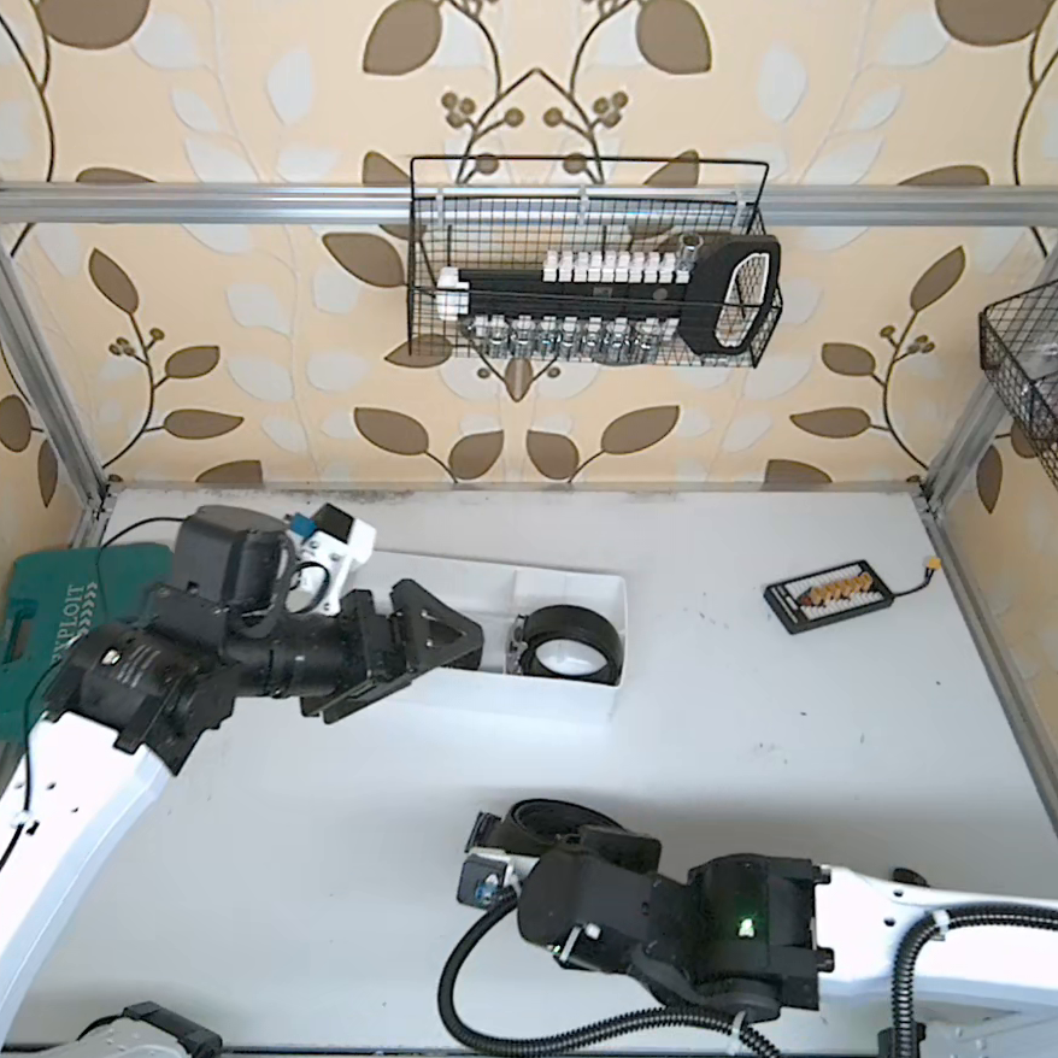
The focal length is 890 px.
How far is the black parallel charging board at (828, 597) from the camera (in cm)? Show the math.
Physical size ≈ 14.6 cm
Endpoints: (773, 612), (882, 582)
Size in pixels = √((882 − 773)² + (612 − 582)²) = 113 px
Distance from the camera = focal length × physical size / size in pixels = 890 × 14.6 / 113 = 115.0 cm
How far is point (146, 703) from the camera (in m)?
0.47
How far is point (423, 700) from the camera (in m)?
0.83
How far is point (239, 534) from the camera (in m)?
0.52
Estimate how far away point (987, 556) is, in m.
1.19
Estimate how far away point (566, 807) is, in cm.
82.9
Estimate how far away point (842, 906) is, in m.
0.49
